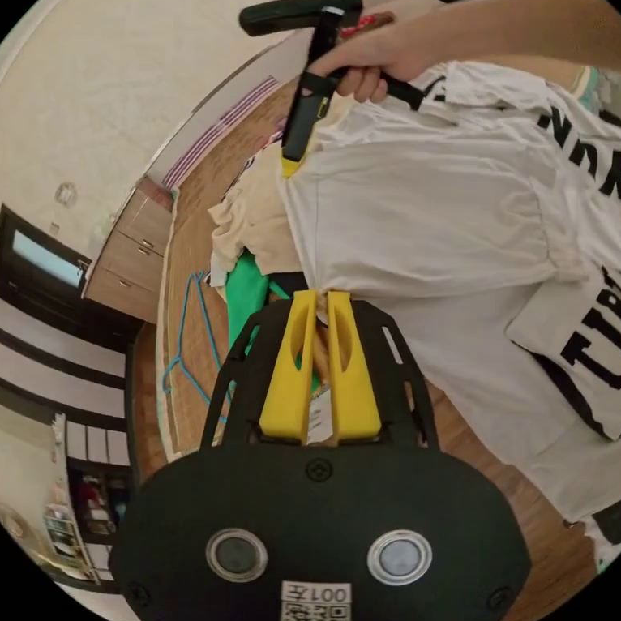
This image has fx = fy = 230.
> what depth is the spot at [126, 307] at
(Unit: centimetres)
179.1
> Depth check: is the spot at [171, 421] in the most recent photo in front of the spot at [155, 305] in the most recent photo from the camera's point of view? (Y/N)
Y
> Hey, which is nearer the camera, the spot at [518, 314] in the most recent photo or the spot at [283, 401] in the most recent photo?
spot at [283, 401] in the most recent photo
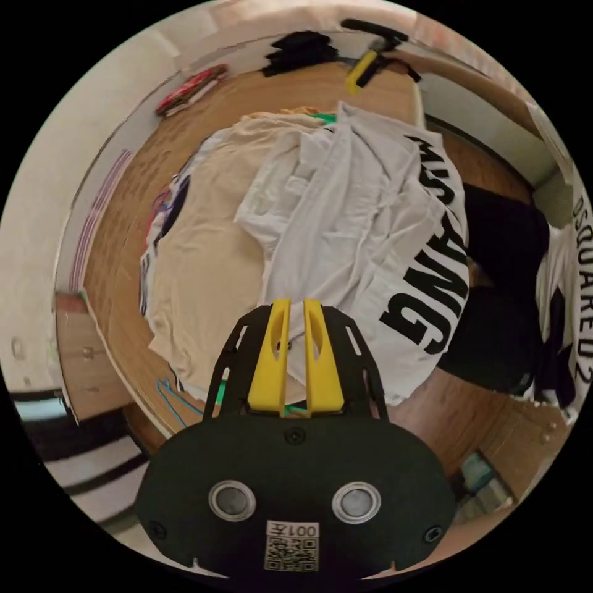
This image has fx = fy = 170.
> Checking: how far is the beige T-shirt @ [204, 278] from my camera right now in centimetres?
30.3
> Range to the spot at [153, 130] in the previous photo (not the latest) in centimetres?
120.6
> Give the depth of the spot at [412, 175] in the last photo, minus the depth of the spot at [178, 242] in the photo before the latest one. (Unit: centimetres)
-74.3
